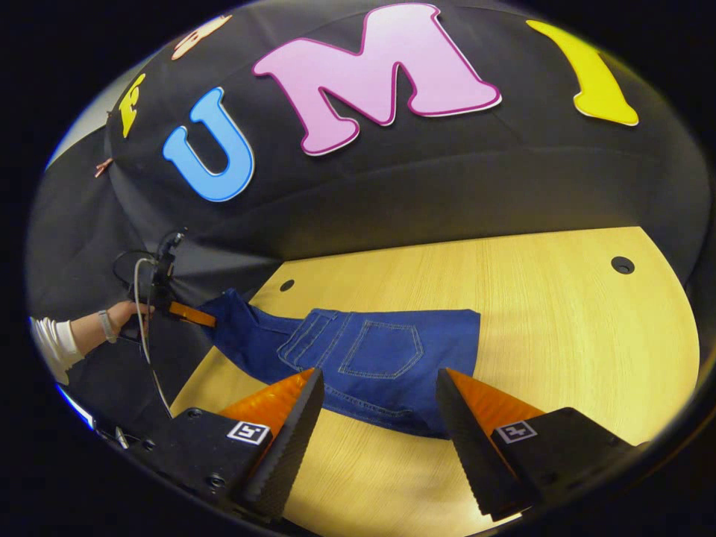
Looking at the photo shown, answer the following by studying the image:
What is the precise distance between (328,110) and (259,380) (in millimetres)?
614

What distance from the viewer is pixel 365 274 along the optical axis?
22.36 inches

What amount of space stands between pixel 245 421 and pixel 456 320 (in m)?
0.325

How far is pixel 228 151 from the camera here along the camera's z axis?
1.464 feet

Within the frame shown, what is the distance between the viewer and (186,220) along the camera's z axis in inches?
25.86

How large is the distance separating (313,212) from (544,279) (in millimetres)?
515

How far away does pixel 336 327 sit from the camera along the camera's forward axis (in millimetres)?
432

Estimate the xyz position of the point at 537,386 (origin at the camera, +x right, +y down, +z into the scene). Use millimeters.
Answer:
(229, 172, 205)

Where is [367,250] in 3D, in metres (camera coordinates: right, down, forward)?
(0.025, -0.053, 0.636)

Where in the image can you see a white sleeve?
(54, 343)

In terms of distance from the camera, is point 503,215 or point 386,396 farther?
point 503,215

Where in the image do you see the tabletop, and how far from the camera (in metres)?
(561, 321), 0.251 metres

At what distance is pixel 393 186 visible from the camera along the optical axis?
43.4cm

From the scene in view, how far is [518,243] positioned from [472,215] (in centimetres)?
12.0

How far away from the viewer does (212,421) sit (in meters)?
0.064

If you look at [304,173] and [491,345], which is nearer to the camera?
[491,345]

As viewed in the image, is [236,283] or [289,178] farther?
[236,283]

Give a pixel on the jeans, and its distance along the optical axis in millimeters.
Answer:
[375, 358], 343 millimeters

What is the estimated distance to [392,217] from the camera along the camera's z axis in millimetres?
503

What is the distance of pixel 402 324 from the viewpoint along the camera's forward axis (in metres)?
0.373
